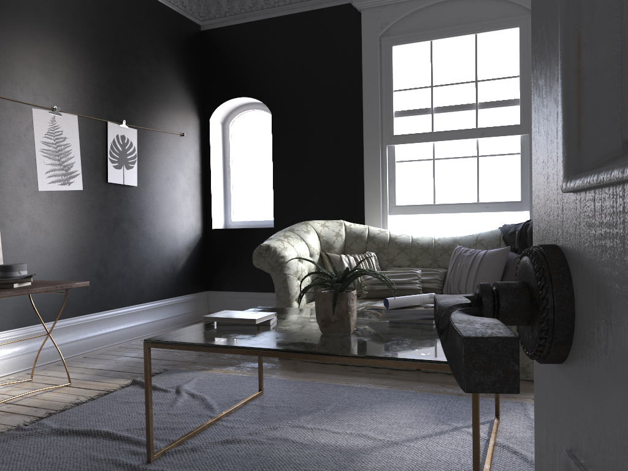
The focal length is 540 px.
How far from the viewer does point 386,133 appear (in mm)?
5604

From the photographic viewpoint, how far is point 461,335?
21 centimetres

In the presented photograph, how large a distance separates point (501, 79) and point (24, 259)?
4493 millimetres

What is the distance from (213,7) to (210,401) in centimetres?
489

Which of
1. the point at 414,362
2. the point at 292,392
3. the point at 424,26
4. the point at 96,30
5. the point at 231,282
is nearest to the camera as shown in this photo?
the point at 414,362

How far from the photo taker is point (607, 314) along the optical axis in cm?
28

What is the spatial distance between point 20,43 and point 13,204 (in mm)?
1266

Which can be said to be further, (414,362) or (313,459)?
(313,459)

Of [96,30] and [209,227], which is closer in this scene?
[96,30]

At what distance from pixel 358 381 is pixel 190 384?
1.14 m

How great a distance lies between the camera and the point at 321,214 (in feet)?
19.8

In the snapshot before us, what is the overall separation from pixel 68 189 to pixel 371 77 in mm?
3128

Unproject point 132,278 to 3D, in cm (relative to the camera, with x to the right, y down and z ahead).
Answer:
(-180, 32, 540)

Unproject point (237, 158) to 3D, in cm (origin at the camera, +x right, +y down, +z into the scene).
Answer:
(-96, -110, 679)

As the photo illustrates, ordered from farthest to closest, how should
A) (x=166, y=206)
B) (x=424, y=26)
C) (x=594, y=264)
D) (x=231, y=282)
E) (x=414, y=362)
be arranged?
(x=231, y=282), (x=166, y=206), (x=424, y=26), (x=414, y=362), (x=594, y=264)

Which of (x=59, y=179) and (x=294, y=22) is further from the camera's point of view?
(x=294, y=22)

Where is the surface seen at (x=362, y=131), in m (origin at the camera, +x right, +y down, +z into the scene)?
(0.51, -1.23, 5.81)

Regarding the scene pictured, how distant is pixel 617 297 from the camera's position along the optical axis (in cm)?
26

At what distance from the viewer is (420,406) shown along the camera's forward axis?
3.16 meters

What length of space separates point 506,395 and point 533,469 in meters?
1.08

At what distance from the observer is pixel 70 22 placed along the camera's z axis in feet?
15.4

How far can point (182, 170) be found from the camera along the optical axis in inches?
243

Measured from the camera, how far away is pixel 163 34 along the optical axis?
5.88 m
